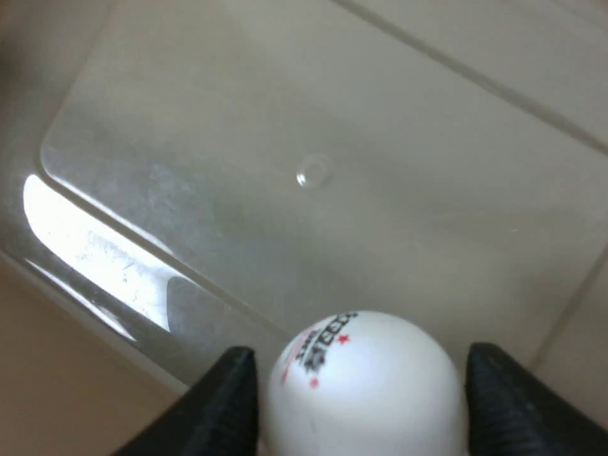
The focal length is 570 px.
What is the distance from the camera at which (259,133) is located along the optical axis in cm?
18.5

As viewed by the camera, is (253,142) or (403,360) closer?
(403,360)

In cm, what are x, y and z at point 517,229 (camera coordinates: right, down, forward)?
(6.4, 0.0, 16.8)

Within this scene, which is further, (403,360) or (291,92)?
(291,92)

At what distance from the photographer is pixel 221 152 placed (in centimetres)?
18.7

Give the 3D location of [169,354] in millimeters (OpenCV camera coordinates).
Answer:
(-43, 41, 189)

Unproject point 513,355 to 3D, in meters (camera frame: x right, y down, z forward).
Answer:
(0.063, 0.038, 0.168)

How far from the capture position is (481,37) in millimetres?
171

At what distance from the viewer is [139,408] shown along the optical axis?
6.55 inches

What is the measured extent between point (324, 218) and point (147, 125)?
0.218 ft

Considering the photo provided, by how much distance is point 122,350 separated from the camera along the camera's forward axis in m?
0.185

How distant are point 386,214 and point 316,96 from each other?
0.141ft

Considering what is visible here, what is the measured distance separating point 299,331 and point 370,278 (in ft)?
0.092

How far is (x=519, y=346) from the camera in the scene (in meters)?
0.168

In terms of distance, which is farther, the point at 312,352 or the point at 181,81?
the point at 181,81

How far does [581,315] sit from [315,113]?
101mm

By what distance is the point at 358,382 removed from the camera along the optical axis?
3.76 inches

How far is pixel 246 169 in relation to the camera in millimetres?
186

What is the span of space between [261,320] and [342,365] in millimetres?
89

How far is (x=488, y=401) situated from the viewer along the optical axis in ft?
0.320

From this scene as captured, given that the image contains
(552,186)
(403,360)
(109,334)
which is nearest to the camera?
(403,360)

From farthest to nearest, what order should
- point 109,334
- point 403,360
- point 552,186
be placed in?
point 109,334
point 552,186
point 403,360
